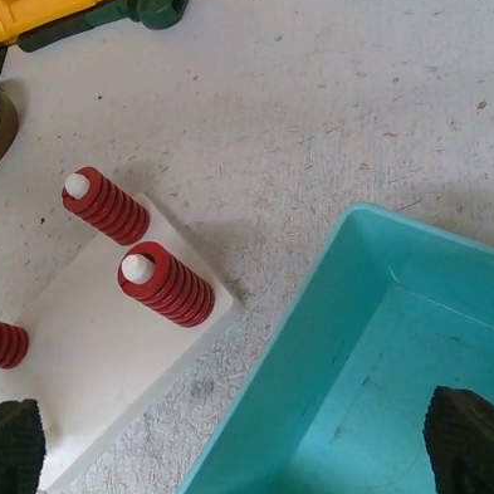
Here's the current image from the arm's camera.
Q: what's the side-to-side gap from the fingers to the teal tray located at 314,465
Roughly is fine.
A: The TCP must translate sideways to align with the teal tray located at 314,465, by 42 millimeters right.
Q: am i left of the red spring located at 104,208
Yes or no?
A: No
Q: In the approach direction, what's the distance between the fingertips and the teal tray located at 314,465? Roughly is fine.
A: Projected onto the approach axis, the distance from the fingertips to the teal tray located at 314,465 comes to 88 millimeters.
Q: how far do the fingers have to go forward to get to the red spring located at 104,208
Roughly is fine.
A: Along where the gripper points, the separation between its tips and the red spring located at 104,208 is 200 millimeters.
Q: How far above or below the gripper's pointing line is the teal tray located at 314,465 in the wrist camera image? Roughly is fine.
A: In the eye-in-hand camera, the up/down gap between the gripper's aim and the teal tray located at 314,465 is 120 millimeters down.
